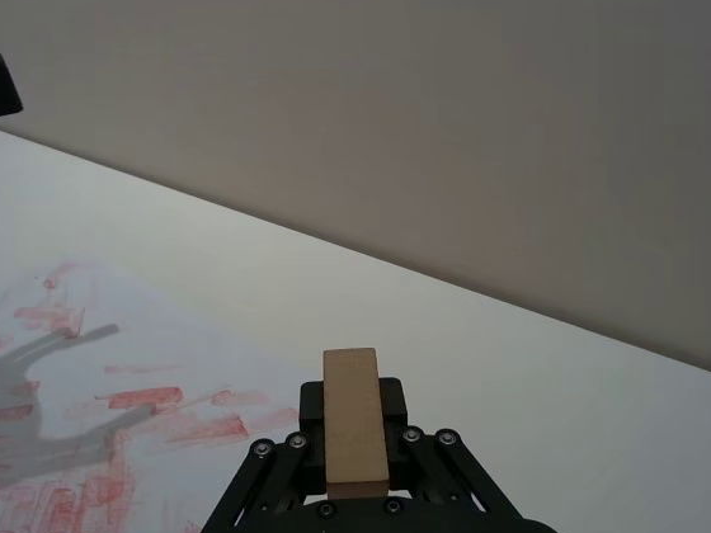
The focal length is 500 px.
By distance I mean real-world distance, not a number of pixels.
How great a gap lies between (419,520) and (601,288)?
30.4cm

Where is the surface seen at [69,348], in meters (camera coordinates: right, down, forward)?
(-0.195, 0.056, 0.330)

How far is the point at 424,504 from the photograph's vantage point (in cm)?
11.0

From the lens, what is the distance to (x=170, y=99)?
1.598 feet

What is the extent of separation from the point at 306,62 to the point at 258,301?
191 mm

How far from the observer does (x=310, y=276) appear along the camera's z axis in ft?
1.370

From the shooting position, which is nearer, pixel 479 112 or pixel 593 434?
pixel 593 434

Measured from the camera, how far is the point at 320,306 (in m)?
0.386

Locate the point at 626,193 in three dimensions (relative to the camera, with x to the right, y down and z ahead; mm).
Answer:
(171, -46, 321)

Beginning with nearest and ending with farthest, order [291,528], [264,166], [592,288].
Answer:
1. [291,528]
2. [592,288]
3. [264,166]

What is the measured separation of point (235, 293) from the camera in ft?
1.283

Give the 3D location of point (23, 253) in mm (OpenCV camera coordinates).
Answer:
(-289, -12, 420)

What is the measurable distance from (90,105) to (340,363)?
538 millimetres

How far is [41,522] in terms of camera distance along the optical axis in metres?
0.231

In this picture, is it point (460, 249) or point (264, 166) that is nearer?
point (460, 249)

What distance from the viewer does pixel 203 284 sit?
398mm

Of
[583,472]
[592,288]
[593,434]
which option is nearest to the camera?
[583,472]

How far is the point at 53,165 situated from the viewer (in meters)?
0.568

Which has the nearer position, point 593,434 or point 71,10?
point 593,434

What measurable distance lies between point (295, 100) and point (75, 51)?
289mm

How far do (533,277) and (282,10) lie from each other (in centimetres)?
28.0

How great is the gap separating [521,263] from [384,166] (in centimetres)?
13.0

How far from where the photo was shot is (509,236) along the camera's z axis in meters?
0.377
